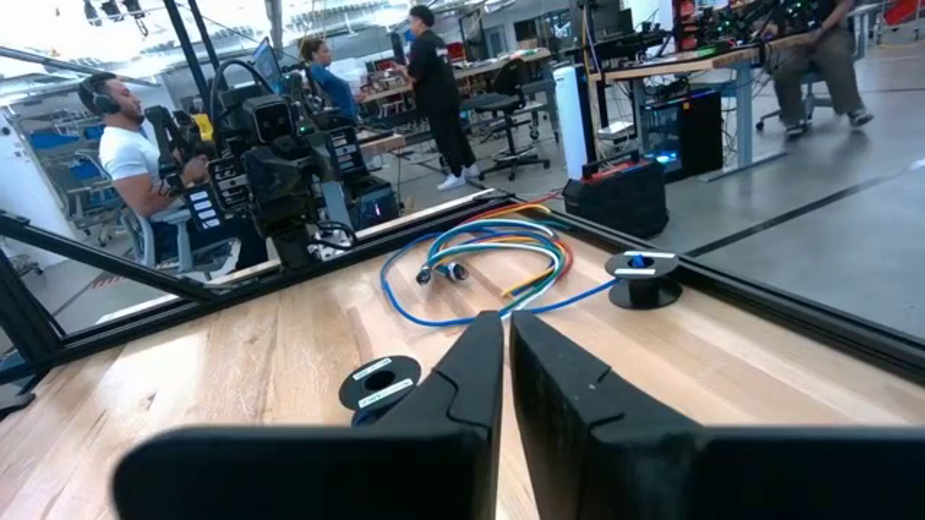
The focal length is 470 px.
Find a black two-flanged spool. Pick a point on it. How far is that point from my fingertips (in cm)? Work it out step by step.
Where the fingertips would meet: pixel (506, 335), depth ≈ 10.9 cm
Black two-flanged spool: pixel (646, 291), depth ≈ 44.0 cm
Ahead = object depth − fingertip depth = 44.0 − 10.9 = 33.1 cm
Right of the fingertips ≈ 16.6 cm
Down from the fingertips ≈ 1.5 cm
Straight-line distance = √(ahead² + right² + down²) = √(33.1² + 16.6² + 1.5²) = 37.1 cm
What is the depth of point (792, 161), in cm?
297.7
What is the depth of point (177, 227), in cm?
223.6
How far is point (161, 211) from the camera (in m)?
2.217
